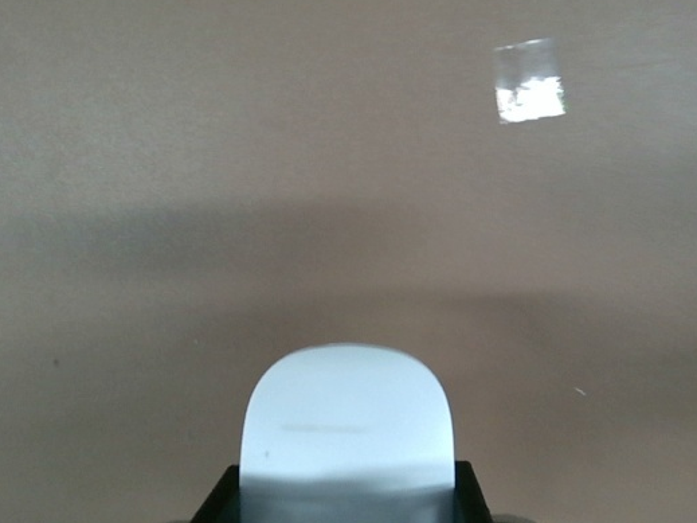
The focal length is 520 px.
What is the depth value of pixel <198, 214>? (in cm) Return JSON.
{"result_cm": 24}
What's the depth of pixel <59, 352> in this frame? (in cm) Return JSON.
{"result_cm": 26}
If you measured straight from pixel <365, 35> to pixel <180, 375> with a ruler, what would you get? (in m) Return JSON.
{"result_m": 0.18}
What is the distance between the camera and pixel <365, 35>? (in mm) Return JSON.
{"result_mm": 216}
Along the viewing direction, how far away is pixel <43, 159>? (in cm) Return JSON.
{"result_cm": 25}
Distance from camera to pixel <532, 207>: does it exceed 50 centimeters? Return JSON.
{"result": false}
